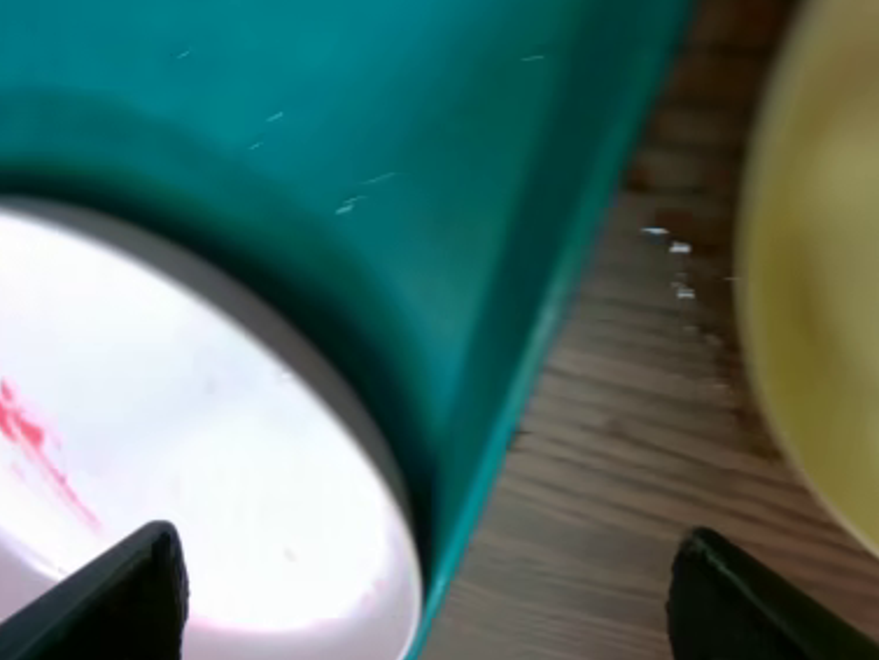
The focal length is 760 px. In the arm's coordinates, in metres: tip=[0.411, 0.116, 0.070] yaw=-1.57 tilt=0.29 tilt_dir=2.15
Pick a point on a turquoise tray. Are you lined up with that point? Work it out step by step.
Turquoise tray: at (320, 66)
Going straight down, the gripper lands at: (512, 274)
Error right in the picture ~ -0.039 m
Error up in the picture ~ 0.038 m
Picture right, in the arm's axes = (cos(yaw), sin(yaw)) = (cos(-1.57), sin(-1.57)) = (0.001, -1.000)
Picture up, in the arm's axes = (-sin(yaw), cos(yaw)) = (1.000, 0.001)
Move = error right * picture right + error up * picture up = -0.039 * (0.001, -1.000) + 0.038 * (1.000, 0.001) = (0.038, 0.039) m
Goal = tip + move = (0.411, 0.116) + (0.038, 0.039) = (0.449, 0.155) m
Distance to move = sqrt(0.038**2 + 0.039**2) = 0.054 m
Lined up (within 0.02 m)? 0.054 >= 0.02, so no
